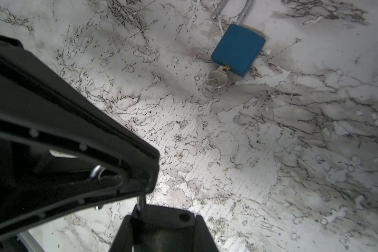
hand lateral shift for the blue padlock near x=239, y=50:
2.7 inches to the right
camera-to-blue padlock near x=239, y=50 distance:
6.6 inches
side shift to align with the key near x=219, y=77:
2.1 inches to the right
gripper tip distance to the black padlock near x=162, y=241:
0.5 inches
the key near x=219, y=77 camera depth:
7.0 inches
